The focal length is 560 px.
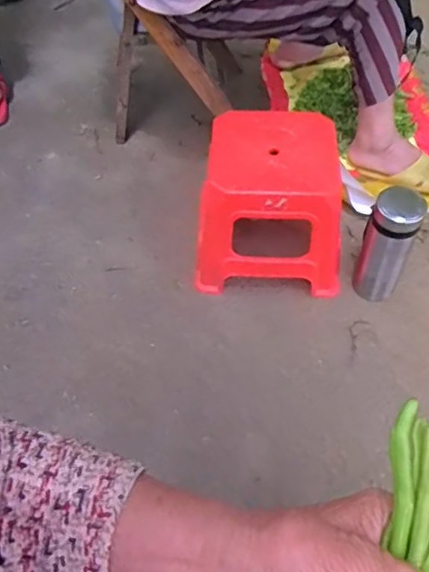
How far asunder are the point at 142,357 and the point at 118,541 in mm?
708

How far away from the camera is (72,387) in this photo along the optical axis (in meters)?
0.987

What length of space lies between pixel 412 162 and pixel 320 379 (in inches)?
22.65

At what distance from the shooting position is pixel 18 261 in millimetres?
1164

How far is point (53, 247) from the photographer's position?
1189mm

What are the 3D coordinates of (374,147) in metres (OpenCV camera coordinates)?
(0.357, -0.310, 1.255)

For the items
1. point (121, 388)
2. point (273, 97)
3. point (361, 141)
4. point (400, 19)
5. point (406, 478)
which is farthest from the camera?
point (273, 97)

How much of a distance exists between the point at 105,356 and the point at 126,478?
702mm

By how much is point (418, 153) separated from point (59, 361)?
2.893 ft

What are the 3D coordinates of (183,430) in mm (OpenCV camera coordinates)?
(-53, 247, 955)

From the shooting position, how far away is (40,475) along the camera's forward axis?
1.075ft

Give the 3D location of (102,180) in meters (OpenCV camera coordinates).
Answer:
(-0.265, -0.252, 1.326)

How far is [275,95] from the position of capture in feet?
4.623

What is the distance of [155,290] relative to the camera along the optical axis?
1102 millimetres

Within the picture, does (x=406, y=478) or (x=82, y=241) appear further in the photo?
(x=82, y=241)

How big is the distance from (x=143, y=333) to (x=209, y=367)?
140 millimetres

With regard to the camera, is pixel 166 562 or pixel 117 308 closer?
pixel 166 562

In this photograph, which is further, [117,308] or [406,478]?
[117,308]

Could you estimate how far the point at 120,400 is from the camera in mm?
982

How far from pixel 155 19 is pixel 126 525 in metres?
1.010

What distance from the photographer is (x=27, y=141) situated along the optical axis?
140.6 centimetres

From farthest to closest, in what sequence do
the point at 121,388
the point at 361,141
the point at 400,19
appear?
1. the point at 361,141
2. the point at 400,19
3. the point at 121,388

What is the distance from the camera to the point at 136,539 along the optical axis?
1.010 ft
